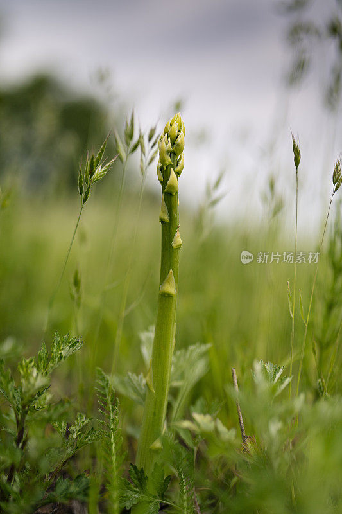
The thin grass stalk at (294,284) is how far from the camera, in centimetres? around 26.2 centimetres
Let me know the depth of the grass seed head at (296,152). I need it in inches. around 9.9 inches
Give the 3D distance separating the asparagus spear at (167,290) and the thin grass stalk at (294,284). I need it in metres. around 0.073 metres
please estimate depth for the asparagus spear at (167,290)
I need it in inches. around 9.8 inches
